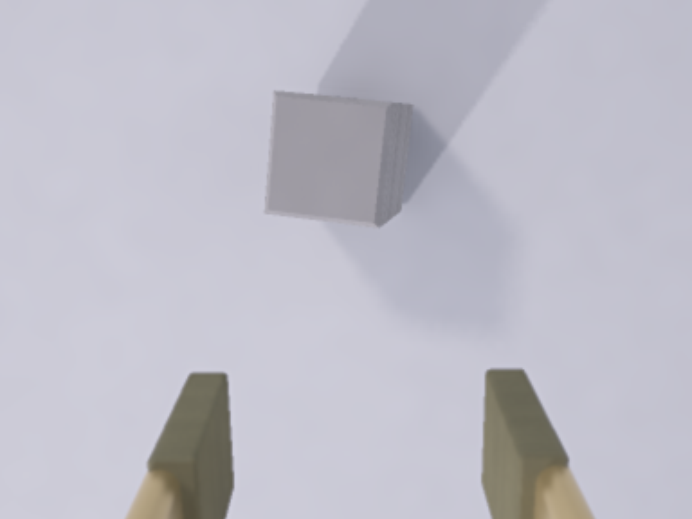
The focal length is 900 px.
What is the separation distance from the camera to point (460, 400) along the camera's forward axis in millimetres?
259

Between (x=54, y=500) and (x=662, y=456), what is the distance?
190mm

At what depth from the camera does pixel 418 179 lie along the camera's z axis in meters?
0.252

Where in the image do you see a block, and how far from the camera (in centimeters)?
(337, 159), 21.3 centimeters

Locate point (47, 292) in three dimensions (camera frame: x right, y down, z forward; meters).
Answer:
(-0.092, 0.010, 0.279)

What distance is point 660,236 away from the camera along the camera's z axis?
0.242 meters

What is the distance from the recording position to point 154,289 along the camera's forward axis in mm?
272

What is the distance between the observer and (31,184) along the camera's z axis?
27.4 centimetres

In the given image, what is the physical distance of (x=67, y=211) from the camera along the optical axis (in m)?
0.274

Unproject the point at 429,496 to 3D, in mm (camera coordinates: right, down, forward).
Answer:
(25, 71, 266)

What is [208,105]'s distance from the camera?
26.0 cm

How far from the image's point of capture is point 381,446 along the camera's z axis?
0.873 ft
